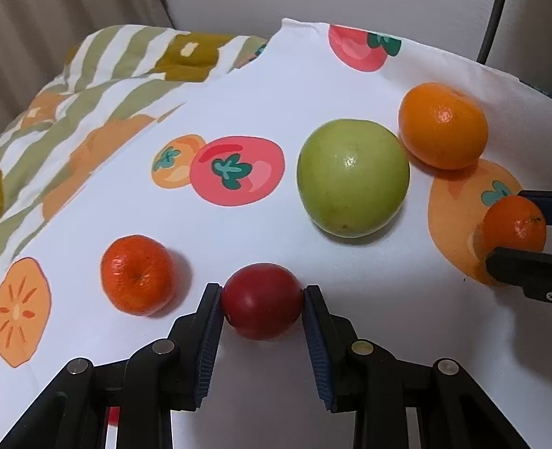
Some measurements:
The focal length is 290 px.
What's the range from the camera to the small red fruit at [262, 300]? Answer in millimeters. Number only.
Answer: 104
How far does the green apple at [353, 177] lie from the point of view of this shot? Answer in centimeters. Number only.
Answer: 11.5
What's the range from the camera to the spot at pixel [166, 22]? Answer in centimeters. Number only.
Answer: 97.5
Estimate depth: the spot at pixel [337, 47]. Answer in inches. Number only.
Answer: 8.8
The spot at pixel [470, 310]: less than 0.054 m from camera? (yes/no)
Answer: no
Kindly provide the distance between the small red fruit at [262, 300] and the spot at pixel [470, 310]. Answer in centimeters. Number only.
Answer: 10.5
